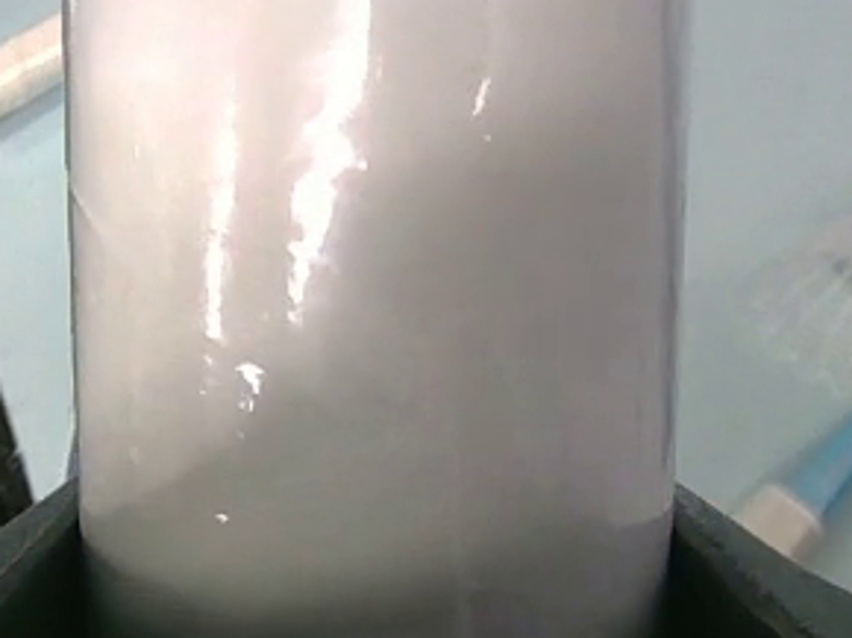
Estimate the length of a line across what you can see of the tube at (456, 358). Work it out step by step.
True size: about 5.6 cm
Opposite edges: (77, 358), (674, 358)
Apparent size = 674 - 77 = 597 px
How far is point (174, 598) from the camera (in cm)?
10.2
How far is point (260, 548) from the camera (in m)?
0.10
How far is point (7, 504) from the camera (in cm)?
44.1
